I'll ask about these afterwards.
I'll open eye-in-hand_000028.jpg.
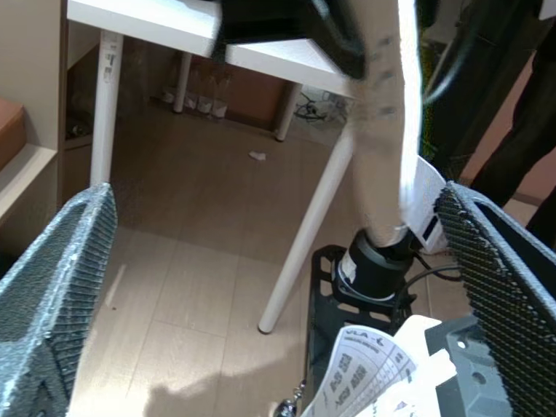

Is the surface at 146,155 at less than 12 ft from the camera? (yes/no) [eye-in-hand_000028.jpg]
Yes.
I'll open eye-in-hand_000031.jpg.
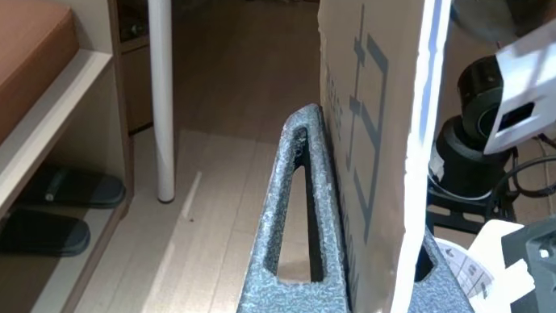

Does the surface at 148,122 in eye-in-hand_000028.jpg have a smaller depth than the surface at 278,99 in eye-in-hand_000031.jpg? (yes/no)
No.
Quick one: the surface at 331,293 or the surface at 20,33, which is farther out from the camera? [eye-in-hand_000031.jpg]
The surface at 20,33.
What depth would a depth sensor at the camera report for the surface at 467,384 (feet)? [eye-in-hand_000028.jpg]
1.0 ft.
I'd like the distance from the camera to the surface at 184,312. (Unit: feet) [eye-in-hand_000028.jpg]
4.0 ft.
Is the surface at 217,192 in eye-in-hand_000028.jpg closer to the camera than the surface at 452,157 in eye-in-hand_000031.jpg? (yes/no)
No.
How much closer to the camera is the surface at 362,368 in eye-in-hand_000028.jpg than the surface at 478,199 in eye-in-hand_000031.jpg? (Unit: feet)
0.8 ft.
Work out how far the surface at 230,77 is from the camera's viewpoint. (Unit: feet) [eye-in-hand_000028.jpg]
6.3 ft.
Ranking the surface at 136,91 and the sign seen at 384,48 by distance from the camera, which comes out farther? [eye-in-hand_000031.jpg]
The surface at 136,91.
